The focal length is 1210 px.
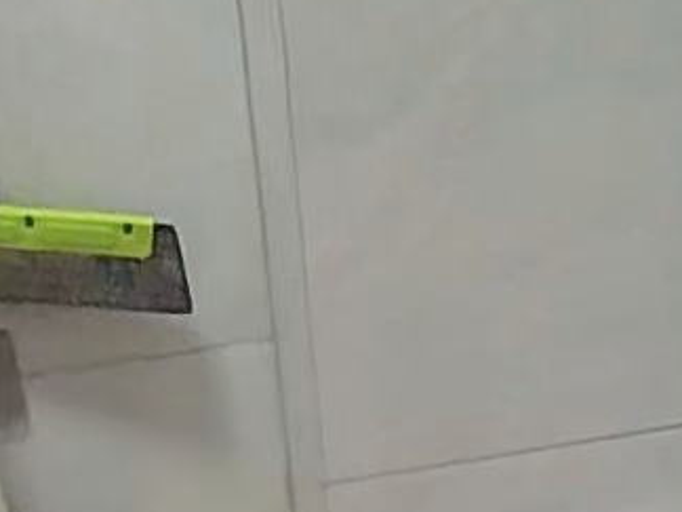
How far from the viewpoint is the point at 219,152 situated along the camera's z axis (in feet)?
2.85

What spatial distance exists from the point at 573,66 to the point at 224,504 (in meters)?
0.46

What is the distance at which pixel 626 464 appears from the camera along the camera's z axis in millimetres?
861

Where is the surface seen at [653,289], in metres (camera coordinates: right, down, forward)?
(0.209, 0.022, 0.816)

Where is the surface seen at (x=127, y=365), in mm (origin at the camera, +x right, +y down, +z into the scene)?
(-172, 88, 965)

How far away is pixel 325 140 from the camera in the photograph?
81.6 cm

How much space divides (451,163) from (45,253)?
0.32 meters

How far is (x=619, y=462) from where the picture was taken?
2.820 ft

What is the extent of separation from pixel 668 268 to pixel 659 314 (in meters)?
0.03

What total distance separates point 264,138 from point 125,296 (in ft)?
0.59

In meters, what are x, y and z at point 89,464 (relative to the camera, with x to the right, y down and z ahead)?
(-0.210, 0.174, 1.005)

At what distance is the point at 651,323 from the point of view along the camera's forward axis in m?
0.82

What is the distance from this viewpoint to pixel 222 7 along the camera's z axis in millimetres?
791

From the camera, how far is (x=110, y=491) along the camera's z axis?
1015 millimetres

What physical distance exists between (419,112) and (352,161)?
0.07 m

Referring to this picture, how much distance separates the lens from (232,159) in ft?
2.85

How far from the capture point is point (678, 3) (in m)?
0.84

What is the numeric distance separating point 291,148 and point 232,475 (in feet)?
1.05
